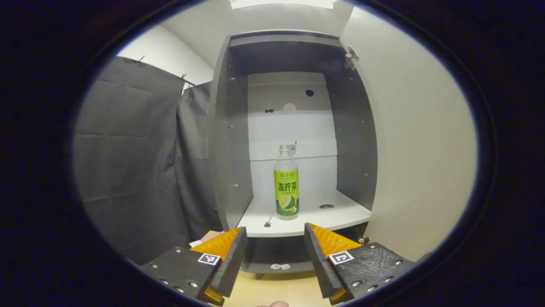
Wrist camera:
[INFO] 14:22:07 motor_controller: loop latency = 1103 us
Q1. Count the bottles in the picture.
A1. Just one bottle.

Q2. Which is closest to the camera between pixel <257, 72> and the point at pixel <336, 217>? Reply in plain English.
A2. Of pixel <257, 72> and the point at pixel <336, 217>, the camera is closer to the point at pixel <336, 217>.

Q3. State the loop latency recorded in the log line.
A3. The recorded loop latency is 1103 us.

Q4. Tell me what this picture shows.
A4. A gripper with orange and black jaws faces an open grey cabinet holding a bottle with a green label, with a dark curtain off to the left.

Q5. I want the depth gap: how far behind the tall grey cabinet at pixel <230, 128> is pixel <237, 102>? Reply in plain English.
A5. Depth-wise, pixel <237, 102> exceeds the tall grey cabinet at pixel <230, 128> by 2.7 inches.

Q6. Checking: how far is pixel <339, 143> from my camera right now? Reply in plain English.
A6. The distance between the lens and pixel <339, 143> is 20.3 inches.

Q7. Depth of pixel <255, 76> from the viewer? Reply in plain English.
A7. Pixel <255, 76> is at a depth of 21.9 inches.

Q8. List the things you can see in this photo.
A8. There is a bottle with a green label, an open grey cabinet, a dark curtain, pale walls and a gripper with two orange and black jaws.

